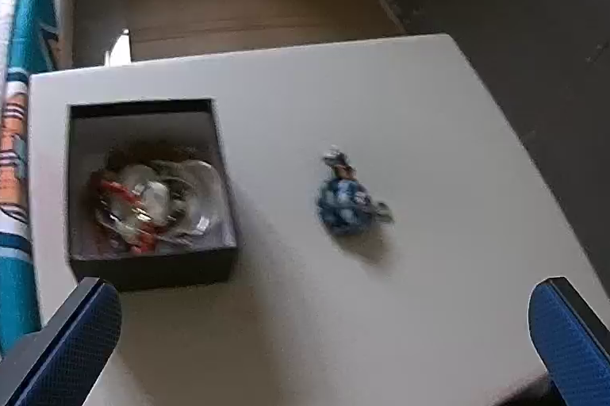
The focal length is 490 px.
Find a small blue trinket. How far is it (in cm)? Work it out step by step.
Pixel: (347, 198)
Opposite edges: (319, 218), (362, 184)
Apparent size = √((362 - 319)² + (218 - 184)²) = 55 px
Actual size ≈ 4.1 cm
Distance from the camera = focal length · actual size / apparent size = 490 · 4.1 / 55 = 36.5 cm
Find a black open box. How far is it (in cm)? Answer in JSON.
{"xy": [151, 189], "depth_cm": 30.1}
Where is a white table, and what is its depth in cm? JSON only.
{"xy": [398, 381], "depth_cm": 30.1}
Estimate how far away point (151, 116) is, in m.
0.330
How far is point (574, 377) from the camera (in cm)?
8.2
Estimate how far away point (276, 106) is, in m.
0.422
